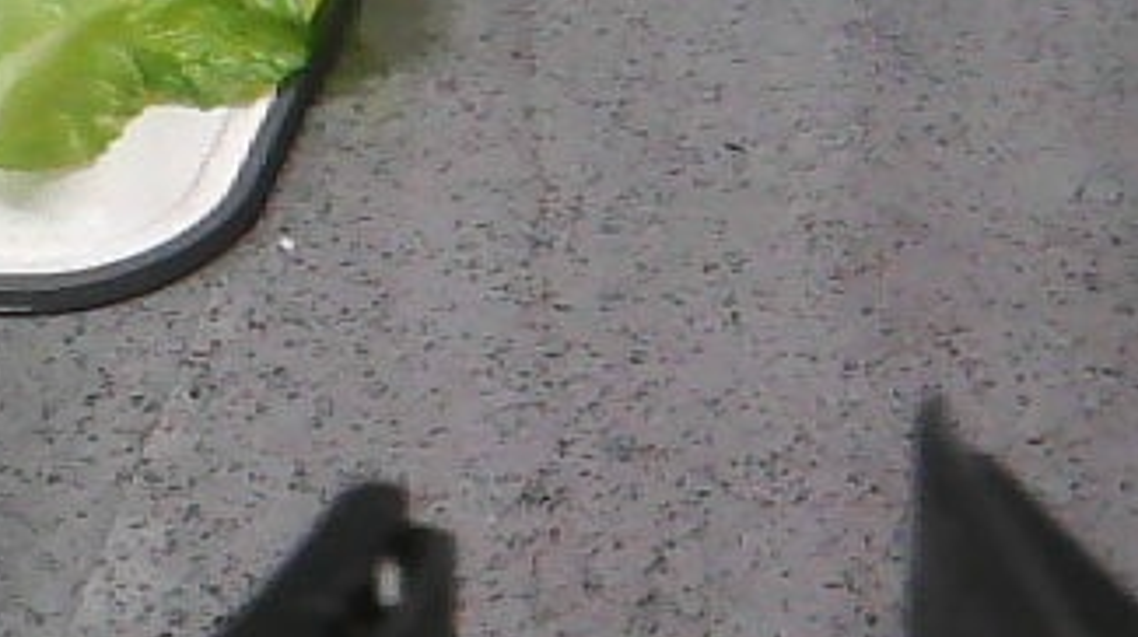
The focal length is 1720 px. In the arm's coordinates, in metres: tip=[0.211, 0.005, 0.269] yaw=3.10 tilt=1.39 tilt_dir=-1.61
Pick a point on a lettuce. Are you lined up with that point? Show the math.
Lettuce: at (194, 15)
Where the gripper would land, going straight down: below the image
Offset right in the image: about -0.135 m
Offset up in the image: about 0.343 m
Image right, in the arm's axes = (cos(yaw), sin(yaw)) = (cos(3.10), sin(3.10)) = (-0.999, 0.042)
Image up, in the arm's axes = (-sin(yaw), cos(yaw)) = (-0.042, -0.999)
Move = offset right * image right + offset up * image up = -0.135 * (-0.999, 0.042) + 0.343 * (-0.042, -0.999) = (0.120, -0.348) m
Target = tip + move = (0.211, 0.005) + (0.120, -0.348) = (0.331, -0.343) m
Distance to move = sqrt(0.120^2 + (-0.348)^2) = 0.368 m
Lined up (within 0.02 m)? 0.368 >= 0.02, so no
